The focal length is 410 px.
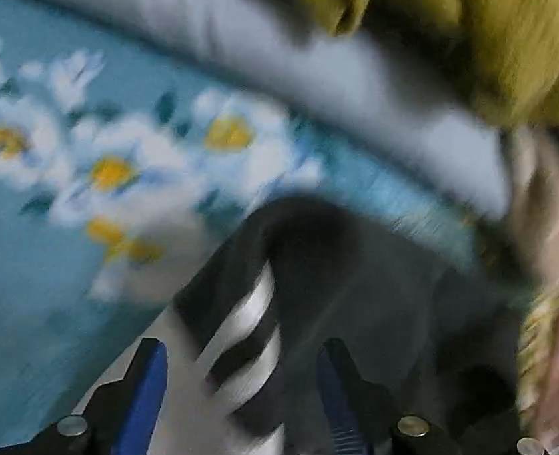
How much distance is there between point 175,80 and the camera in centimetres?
22.8

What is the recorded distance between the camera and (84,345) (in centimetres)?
17.6

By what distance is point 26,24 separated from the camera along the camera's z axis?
179 mm

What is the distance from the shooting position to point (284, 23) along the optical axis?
21.7 centimetres

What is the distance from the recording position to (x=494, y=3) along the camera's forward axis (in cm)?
19.3

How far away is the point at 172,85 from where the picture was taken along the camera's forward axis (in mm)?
226

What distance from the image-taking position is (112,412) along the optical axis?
7.6 centimetres

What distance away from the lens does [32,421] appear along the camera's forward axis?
0.161 m

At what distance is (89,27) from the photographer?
201 millimetres
